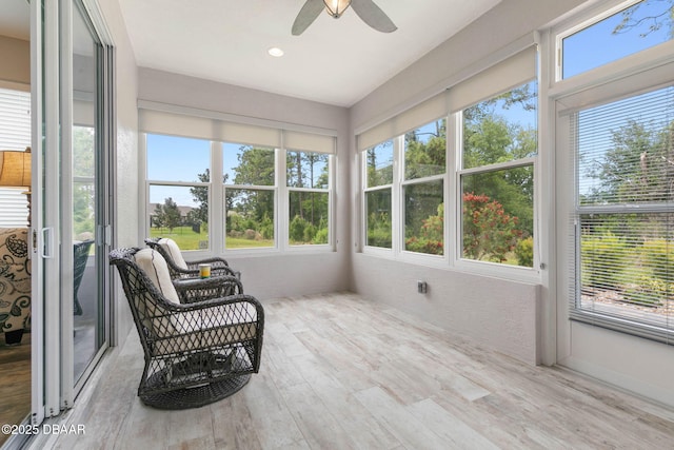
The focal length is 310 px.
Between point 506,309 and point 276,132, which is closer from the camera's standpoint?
point 506,309

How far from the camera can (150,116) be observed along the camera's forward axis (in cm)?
376

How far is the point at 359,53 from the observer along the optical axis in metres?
3.45

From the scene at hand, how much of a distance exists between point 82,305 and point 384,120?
144 inches

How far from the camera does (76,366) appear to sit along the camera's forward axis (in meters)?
1.87

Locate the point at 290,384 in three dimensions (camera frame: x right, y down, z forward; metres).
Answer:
(-0.32, 1.08, 2.13)

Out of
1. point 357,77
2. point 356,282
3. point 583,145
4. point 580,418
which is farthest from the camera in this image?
point 356,282

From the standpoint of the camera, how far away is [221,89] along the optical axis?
163 inches

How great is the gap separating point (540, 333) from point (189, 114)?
14.3 feet

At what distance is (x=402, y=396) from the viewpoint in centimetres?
197

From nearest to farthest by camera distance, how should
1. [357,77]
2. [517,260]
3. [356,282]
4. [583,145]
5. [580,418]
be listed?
1. [580,418]
2. [583,145]
3. [517,260]
4. [357,77]
5. [356,282]

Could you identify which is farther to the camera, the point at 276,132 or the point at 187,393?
the point at 276,132

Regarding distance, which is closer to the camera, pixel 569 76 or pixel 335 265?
pixel 569 76

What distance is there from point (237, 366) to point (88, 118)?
6.61 ft

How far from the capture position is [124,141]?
2900 mm

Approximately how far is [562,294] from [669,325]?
58 centimetres

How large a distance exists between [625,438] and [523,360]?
0.87m

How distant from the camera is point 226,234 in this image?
4230mm

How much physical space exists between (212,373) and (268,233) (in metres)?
2.60

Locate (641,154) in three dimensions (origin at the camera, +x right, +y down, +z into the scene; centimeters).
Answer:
(189, -44, 195)

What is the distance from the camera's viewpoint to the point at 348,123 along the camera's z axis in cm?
500

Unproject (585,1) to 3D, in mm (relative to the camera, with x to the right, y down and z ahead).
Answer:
(1651, -1487, 2092)

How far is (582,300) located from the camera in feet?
7.43
